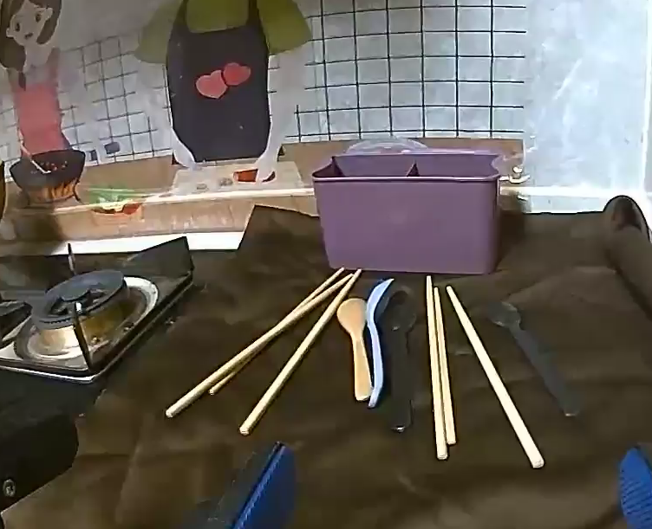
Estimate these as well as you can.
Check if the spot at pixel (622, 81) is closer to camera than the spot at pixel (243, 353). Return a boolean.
False
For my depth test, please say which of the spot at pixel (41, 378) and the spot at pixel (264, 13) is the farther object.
spot at pixel (264, 13)
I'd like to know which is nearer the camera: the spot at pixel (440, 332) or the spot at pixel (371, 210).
spot at pixel (440, 332)
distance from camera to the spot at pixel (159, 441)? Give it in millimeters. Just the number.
355
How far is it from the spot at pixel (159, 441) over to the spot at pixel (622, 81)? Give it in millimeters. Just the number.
592
